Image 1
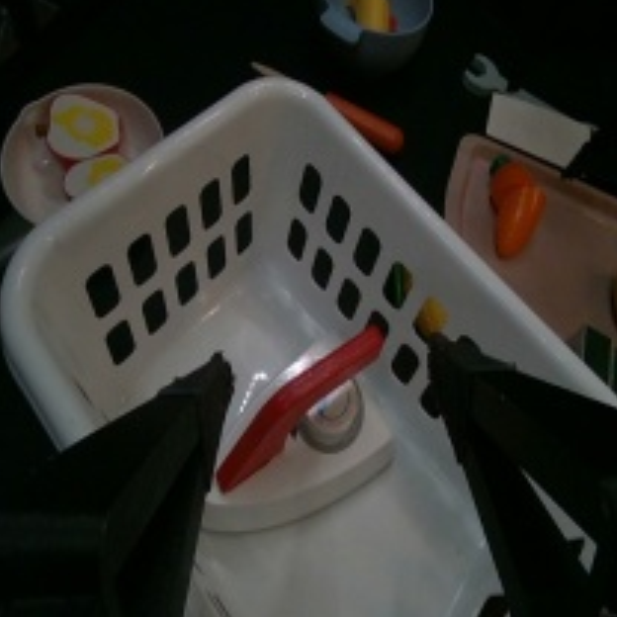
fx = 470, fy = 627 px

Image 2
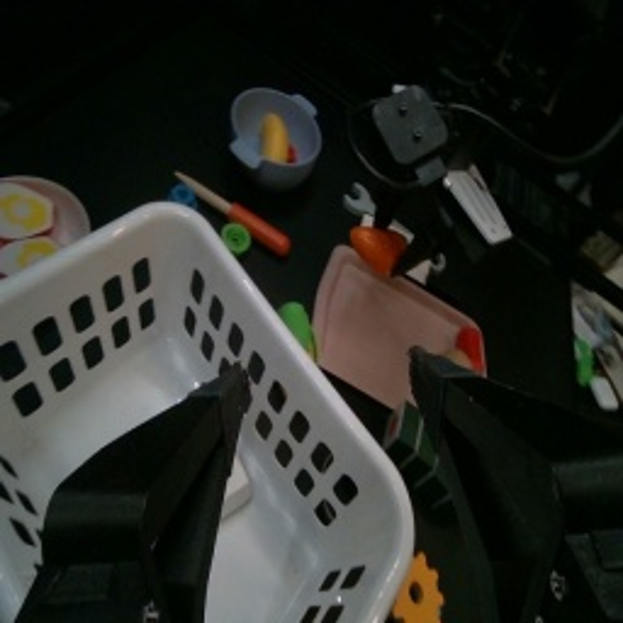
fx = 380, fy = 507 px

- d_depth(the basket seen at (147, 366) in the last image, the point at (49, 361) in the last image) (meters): 0.076
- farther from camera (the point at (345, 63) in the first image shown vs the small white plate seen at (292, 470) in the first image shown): point at (345, 63) in the first image shown
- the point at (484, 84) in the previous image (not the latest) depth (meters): 0.492
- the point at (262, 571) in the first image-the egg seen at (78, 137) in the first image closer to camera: point at (262, 571) in the first image
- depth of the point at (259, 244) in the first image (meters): 0.346
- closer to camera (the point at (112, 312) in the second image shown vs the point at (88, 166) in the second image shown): point at (112, 312) in the second image shown
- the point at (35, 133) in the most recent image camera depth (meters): 0.436
